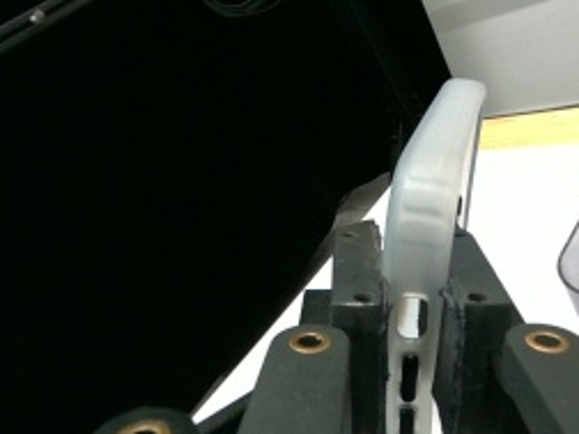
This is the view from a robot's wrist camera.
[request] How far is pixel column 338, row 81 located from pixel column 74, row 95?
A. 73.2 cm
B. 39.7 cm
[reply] A. 73.2 cm
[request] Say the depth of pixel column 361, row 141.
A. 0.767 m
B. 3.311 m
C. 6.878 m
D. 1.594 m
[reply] D. 1.594 m
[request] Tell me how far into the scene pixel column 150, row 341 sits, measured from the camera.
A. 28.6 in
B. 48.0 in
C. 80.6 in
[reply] B. 48.0 in
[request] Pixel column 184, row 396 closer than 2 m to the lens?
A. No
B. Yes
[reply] B. Yes
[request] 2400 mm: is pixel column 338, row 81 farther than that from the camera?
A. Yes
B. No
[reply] B. No
